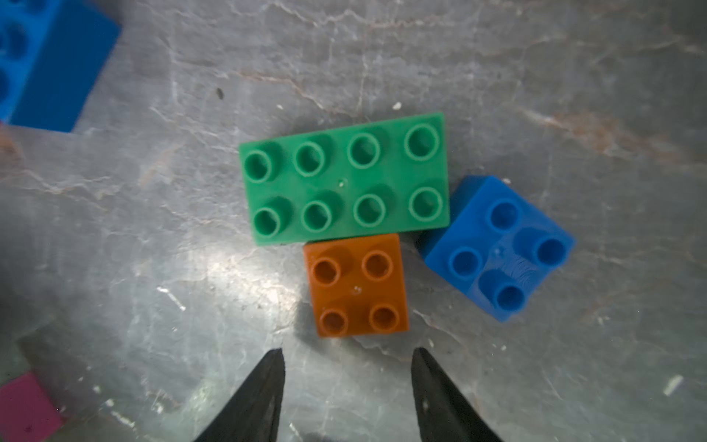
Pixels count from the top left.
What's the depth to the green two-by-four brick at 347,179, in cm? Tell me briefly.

Close to 7.5 cm.

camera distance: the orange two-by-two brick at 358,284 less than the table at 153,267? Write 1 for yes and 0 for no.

1

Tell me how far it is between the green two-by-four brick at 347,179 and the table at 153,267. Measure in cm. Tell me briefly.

My estimate is 9.9 cm.

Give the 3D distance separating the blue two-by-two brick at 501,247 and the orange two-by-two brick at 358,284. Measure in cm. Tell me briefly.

I get 4.5 cm.

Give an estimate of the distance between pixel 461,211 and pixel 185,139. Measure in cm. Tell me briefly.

10.7 cm or so.

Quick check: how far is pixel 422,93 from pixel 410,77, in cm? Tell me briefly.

About 0.7 cm.

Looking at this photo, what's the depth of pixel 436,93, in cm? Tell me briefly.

8.8 cm, roughly.

